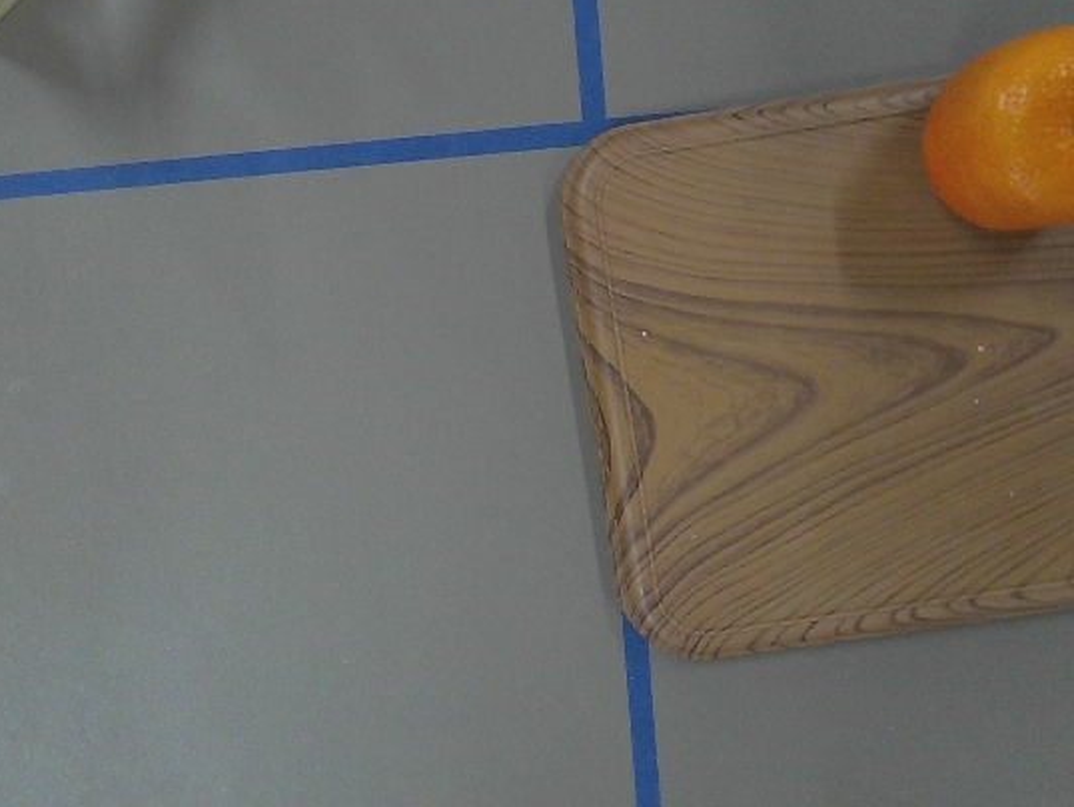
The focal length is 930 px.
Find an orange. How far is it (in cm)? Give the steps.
Pixel: (1005, 134)
Endpoints: (998, 46), (998, 230)
Size in pixels = 230 - 46 = 184 px
Real size ≈ 6.4 cm
Distance = focal length · real size / size in pixels = 930 · 6.4 / 184 = 32.3 cm
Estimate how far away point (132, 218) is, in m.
0.39
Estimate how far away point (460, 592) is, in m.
0.39
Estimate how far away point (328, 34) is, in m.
0.38
